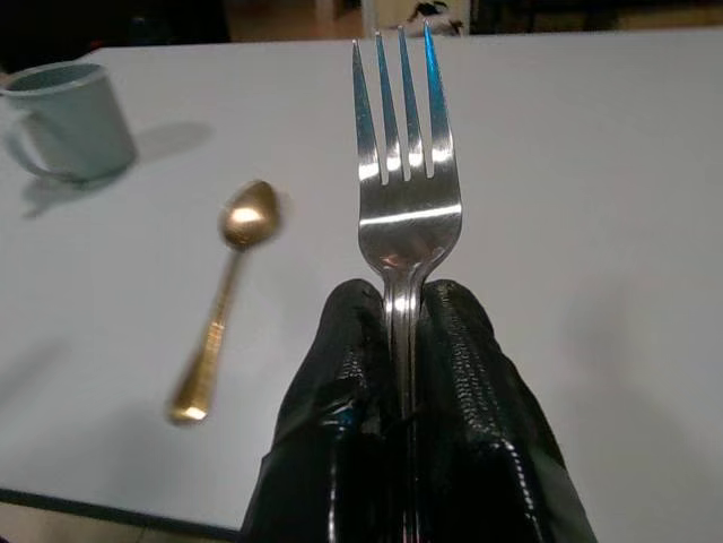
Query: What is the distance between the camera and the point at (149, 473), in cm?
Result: 19.8 cm.
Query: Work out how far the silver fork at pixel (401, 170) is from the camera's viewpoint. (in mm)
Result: 120 mm.
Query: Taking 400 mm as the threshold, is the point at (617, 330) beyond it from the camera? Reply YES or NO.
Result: NO.
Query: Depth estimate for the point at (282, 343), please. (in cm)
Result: 24.3 cm.
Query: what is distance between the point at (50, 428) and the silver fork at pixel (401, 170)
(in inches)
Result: 8.4 in.
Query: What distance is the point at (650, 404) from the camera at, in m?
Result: 0.199 m.
